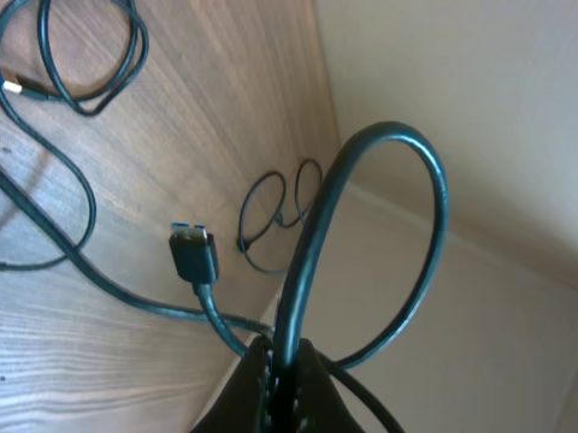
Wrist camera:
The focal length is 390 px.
Query: Point (448, 41) closer than 300 millimetres to the lens? Reply YES or NO.
Result: NO
Query: Tell me which of point (171, 85) and point (283, 21) is more distant from the lens.
Result: point (283, 21)
Query: Guess how far point (351, 219) is from the lens. No need to be exact.
Result: 1038 millimetres
Query: What's the depth to point (278, 378)? No need to be exact.
Result: 80 millimetres
Query: Length of the straight line joining point (278, 378) and point (65, 113)? No need to be exact.
Result: 322 millimetres
Query: Depth ordering question: point (65, 113) in front of point (532, 381) relative to the camera? Reply YES or NO.
Result: YES
Query: Quick check: how far is point (448, 41) from point (171, 85)? No need to be exact.
Result: 342 millimetres
